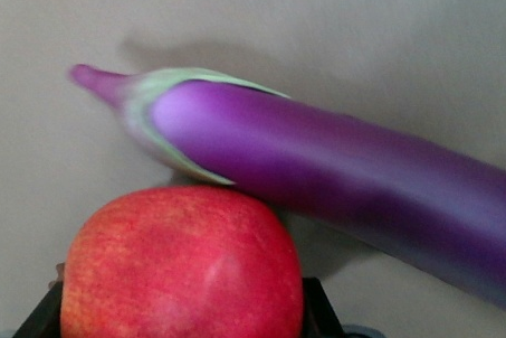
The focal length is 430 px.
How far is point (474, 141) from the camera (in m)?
0.151
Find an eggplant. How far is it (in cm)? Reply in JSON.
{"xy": [347, 172], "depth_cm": 12.6}
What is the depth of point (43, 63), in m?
0.193
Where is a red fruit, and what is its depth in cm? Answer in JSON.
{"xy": [182, 290], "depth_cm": 10.9}
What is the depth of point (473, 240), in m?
0.118
